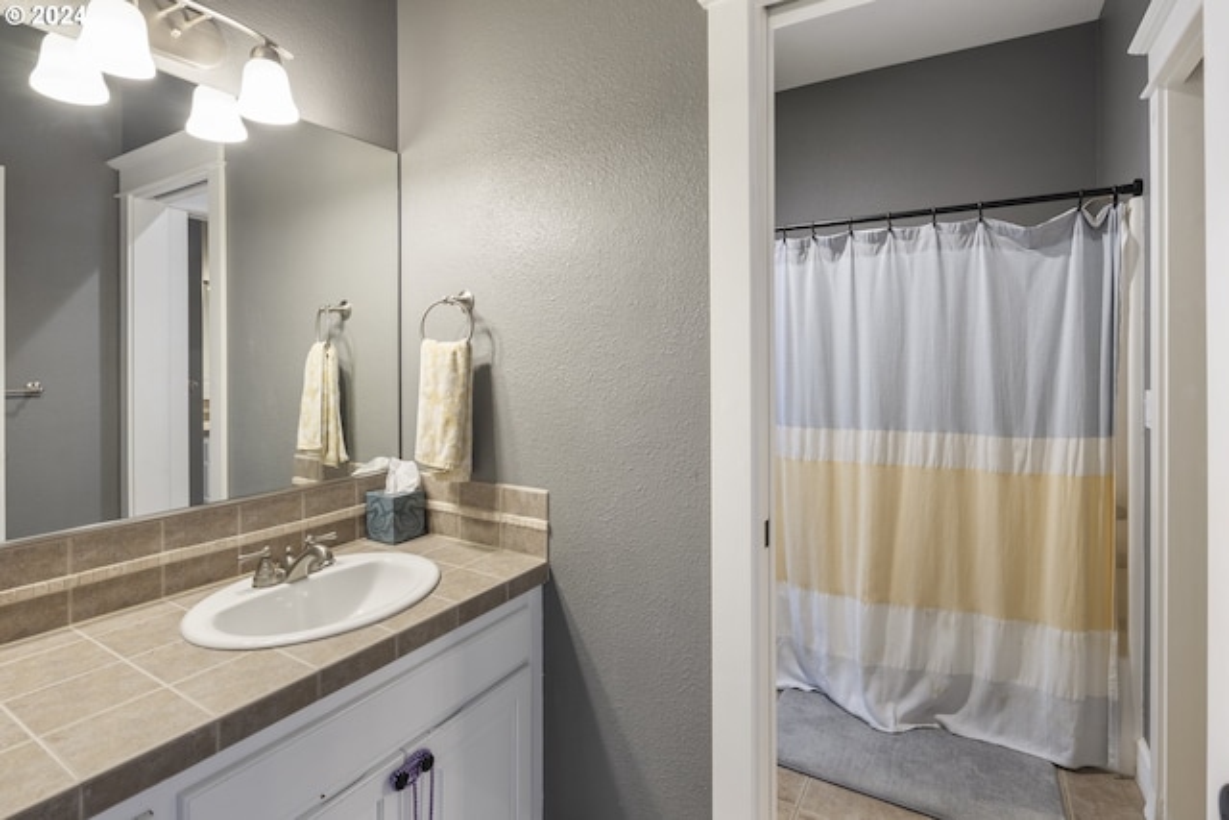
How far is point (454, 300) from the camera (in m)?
1.656
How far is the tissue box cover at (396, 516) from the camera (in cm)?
168.0
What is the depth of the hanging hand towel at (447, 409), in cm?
158.1
